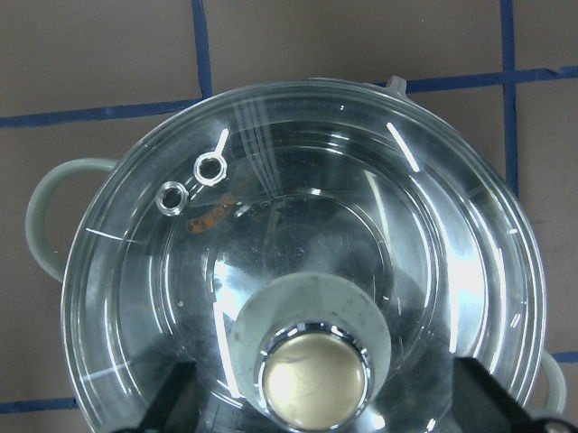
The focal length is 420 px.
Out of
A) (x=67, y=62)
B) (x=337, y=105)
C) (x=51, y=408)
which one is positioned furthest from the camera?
(x=51, y=408)

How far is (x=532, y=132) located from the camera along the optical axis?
1.106ft

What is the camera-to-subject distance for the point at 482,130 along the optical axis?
33.7 cm

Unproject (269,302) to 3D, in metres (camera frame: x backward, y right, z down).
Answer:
(-0.176, -0.009, 0.036)

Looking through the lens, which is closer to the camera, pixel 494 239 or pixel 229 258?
pixel 494 239

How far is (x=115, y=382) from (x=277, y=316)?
110mm

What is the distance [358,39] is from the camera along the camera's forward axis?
1.081 feet

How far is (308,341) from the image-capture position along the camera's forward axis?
152 mm

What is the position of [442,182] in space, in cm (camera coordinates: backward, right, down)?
(-22.0, 8.0, -1.8)

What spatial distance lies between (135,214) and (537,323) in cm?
21.4

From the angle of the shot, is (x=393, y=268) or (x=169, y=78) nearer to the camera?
(x=393, y=268)

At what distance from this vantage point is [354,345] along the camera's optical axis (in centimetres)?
15.3

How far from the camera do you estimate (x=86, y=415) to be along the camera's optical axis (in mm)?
208

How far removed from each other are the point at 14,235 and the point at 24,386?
130 mm

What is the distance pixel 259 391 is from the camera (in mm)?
156

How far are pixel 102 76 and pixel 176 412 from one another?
29.3cm

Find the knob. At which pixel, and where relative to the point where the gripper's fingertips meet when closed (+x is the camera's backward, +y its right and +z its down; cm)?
(312, 373), offset (0.9, -0.4, -0.1)

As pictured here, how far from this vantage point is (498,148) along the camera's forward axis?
0.338m
